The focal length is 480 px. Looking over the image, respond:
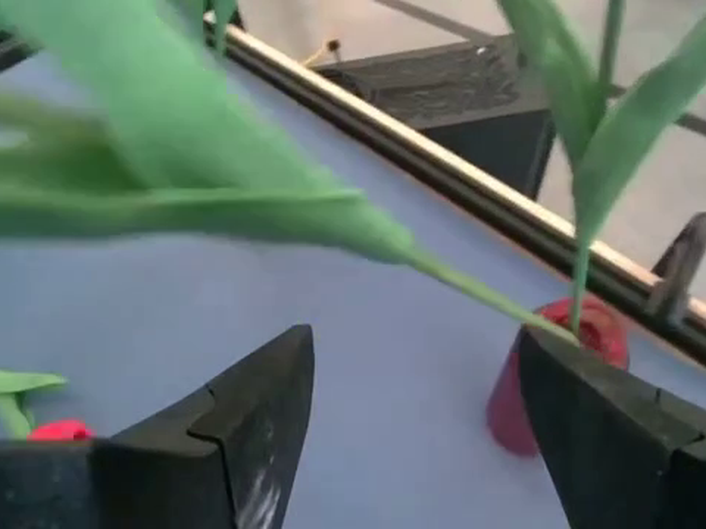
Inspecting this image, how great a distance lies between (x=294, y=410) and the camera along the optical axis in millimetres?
87

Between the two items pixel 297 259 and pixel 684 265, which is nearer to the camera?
pixel 684 265

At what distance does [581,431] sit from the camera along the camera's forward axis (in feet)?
0.250

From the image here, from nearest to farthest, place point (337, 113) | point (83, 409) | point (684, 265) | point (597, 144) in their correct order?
point (597, 144) → point (684, 265) → point (83, 409) → point (337, 113)

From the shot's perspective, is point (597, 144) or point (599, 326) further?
point (599, 326)

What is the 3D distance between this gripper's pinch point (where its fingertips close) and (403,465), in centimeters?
21.9

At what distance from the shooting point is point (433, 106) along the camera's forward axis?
0.870 metres

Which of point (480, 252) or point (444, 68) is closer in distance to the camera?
point (480, 252)

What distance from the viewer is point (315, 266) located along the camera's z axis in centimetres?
39.0

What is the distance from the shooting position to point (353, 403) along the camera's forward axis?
0.324 m

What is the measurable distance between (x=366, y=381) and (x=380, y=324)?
45 mm

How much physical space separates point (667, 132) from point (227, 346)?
1.676 metres

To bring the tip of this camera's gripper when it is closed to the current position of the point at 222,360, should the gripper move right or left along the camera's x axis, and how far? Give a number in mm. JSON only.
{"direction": "left", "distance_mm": 111}

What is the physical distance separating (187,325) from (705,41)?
35.6 centimetres

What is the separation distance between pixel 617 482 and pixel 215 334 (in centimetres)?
33.3

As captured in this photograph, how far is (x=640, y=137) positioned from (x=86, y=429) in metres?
0.372

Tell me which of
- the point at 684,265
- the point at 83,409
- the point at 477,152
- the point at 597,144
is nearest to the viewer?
the point at 597,144

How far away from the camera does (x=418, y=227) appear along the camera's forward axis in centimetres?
39.9

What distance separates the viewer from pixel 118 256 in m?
0.423

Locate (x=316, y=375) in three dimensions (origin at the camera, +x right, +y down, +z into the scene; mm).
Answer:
(-25, 79, 339)

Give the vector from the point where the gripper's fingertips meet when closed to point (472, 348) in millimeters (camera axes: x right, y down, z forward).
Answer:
(70, 41, 225)

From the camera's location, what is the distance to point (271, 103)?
1.683ft

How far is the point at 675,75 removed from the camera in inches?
4.61

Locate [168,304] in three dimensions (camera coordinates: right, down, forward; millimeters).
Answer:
(-148, 33, 388)

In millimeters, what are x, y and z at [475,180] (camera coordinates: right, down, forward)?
(104, -71, 397)

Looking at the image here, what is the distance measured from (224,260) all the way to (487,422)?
244 millimetres

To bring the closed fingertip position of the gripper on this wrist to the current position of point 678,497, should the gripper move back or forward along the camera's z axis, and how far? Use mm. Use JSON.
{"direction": "back", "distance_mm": 53}
